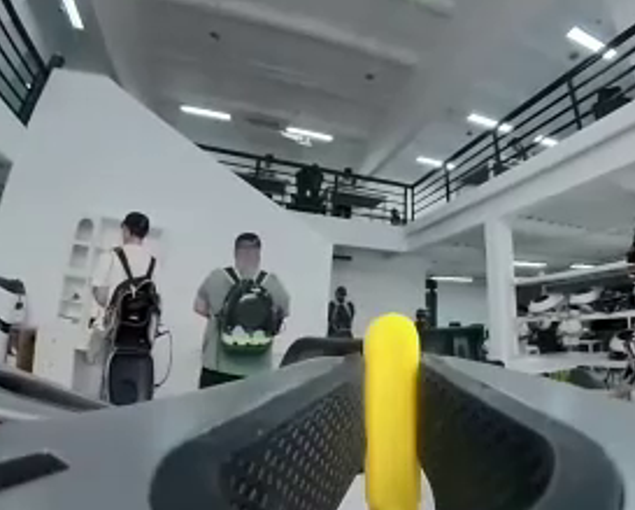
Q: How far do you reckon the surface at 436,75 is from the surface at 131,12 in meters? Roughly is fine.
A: ~5.3m
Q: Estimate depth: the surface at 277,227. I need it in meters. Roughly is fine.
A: Close to 4.2m.
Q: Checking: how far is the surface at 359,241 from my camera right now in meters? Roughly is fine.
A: It's roughly 5.8m from the lens.
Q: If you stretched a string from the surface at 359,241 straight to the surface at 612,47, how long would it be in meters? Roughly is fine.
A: Roughly 4.5m.
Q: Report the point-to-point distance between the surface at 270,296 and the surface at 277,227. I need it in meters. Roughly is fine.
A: About 2.0m.
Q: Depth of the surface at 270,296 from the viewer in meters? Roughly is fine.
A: Somewhere near 2.3m.
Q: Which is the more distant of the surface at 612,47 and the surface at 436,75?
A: My answer is the surface at 436,75.
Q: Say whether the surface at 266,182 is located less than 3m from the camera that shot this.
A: No
